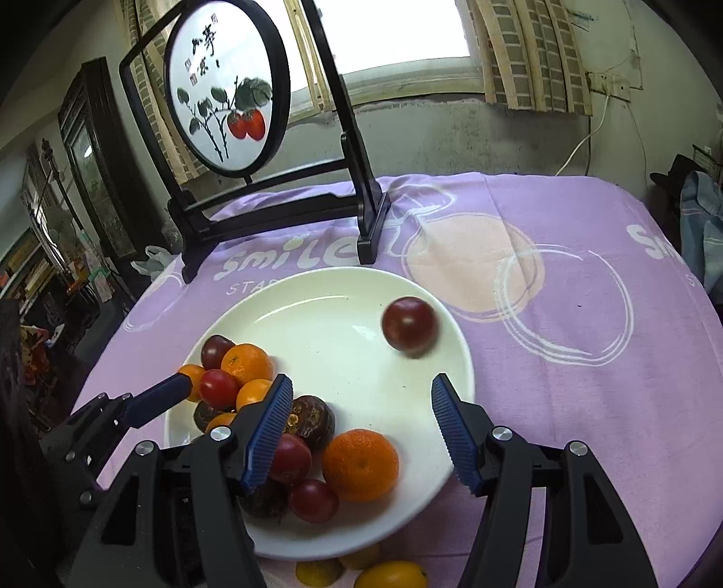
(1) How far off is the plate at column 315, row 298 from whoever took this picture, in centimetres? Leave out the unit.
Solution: 27
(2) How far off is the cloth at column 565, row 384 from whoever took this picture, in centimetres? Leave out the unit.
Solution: 16
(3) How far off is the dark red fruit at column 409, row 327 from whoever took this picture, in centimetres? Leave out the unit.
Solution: 19
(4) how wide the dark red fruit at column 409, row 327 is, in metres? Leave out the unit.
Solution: 0.05
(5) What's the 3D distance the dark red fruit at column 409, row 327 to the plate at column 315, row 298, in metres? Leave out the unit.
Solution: 0.12
